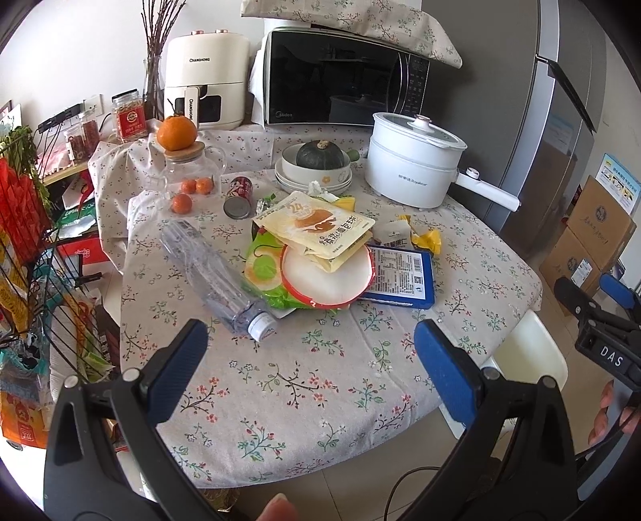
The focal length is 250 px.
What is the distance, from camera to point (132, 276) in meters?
0.319

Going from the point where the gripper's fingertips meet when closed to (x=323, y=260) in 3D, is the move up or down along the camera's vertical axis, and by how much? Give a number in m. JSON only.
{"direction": "up", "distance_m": 0.026}

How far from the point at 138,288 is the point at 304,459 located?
1.056 ft

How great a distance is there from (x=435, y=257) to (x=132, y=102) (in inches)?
33.16

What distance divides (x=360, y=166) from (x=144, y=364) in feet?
2.226

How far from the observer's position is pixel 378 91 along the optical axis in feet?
1.786

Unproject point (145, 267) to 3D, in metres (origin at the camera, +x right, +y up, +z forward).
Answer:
(-0.268, -0.026, 0.336)

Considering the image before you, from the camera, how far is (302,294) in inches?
10.80

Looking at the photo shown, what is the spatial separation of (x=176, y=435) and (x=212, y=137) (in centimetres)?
61.9

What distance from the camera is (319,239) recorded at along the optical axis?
11.22 inches

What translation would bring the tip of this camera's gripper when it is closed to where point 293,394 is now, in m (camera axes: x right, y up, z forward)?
(-0.018, -0.119, 0.102)

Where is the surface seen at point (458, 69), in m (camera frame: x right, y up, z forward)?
(0.493, 0.607, 0.535)

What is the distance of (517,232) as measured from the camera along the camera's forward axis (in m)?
0.622

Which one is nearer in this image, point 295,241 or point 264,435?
point 264,435

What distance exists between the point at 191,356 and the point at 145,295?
285 millimetres

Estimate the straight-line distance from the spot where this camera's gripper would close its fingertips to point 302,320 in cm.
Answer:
18.4

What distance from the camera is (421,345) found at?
100 millimetres

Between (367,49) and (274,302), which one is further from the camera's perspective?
(367,49)

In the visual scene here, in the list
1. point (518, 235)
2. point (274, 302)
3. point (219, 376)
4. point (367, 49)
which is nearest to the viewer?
point (219, 376)

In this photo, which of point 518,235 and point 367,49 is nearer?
point 367,49

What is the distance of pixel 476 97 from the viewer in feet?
1.706

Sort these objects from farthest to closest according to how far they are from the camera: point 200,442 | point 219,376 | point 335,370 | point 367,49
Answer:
1. point 367,49
2. point 335,370
3. point 219,376
4. point 200,442

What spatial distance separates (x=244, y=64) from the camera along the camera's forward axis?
1.642 ft

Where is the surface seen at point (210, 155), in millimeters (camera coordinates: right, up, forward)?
(-256, 248, 560)

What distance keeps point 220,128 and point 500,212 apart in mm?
830

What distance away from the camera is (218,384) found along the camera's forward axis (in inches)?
9.04

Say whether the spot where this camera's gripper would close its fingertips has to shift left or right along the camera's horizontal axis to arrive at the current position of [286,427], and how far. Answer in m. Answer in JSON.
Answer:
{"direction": "left", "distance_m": 0.024}
